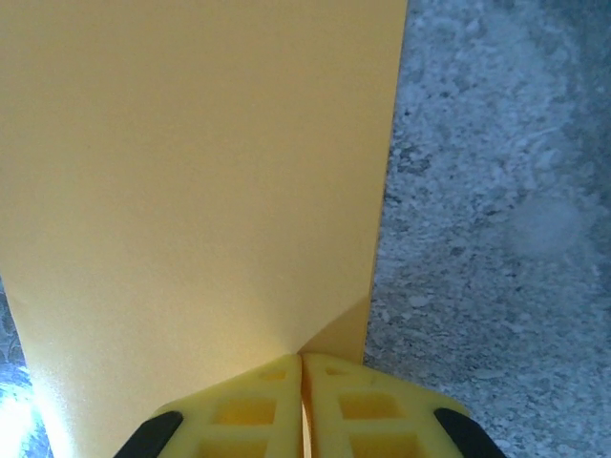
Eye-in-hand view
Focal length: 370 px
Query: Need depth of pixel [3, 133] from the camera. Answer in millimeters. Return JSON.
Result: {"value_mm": 86}
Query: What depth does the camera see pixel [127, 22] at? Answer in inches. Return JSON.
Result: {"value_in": 2.7}
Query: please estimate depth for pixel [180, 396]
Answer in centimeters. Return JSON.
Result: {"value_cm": 10.6}
